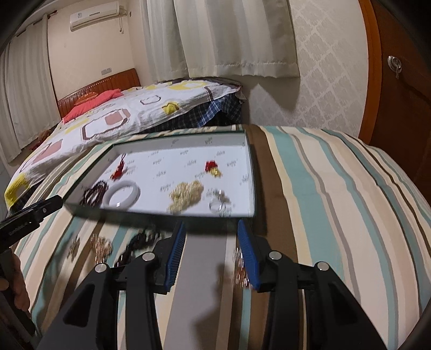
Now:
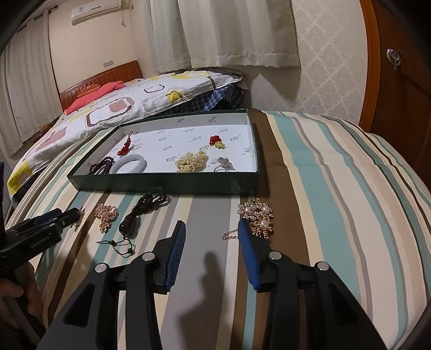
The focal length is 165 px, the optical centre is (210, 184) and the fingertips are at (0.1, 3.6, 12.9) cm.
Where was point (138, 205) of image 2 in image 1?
[131, 243]
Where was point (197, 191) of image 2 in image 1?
[192, 227]
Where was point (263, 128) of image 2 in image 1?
[261, 150]
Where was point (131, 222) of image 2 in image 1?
[126, 261]
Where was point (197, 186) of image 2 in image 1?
[191, 223]
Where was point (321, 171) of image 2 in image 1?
[322, 201]
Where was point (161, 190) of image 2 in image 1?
[154, 227]
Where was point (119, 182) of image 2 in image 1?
[112, 213]
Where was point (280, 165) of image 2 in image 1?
[279, 197]
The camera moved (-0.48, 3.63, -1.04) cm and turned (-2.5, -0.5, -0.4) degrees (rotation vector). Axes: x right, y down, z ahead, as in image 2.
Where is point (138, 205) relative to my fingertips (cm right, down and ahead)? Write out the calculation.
In image 1: (131, 243)
Lens distortion: too large to triangulate
Estimated depth ≈ 18.7 cm
Right of the camera ≈ -8.8 cm
Down from the camera ≈ 2.5 cm
From the fingertips = (right, down, depth) - fingertips = (-8.8, 2.5, 18.7) - (0.1, 3.6, 12.9) = (-8.9, -1.1, 5.8) cm
Between the fingers? no
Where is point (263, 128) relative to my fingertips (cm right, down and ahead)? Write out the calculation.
In image 1: (261, 150)
Lens distortion: too large to triangulate
Estimated depth ≈ 31.2 cm
Right of the camera ≈ 10.8 cm
Down from the camera ≈ -11.5 cm
From the fingertips = (right, down, depth) - fingertips = (10.8, -11.5, 31.2) - (0.1, 3.6, 12.9) = (10.7, -15.1, 18.3) cm
Between the fingers? no
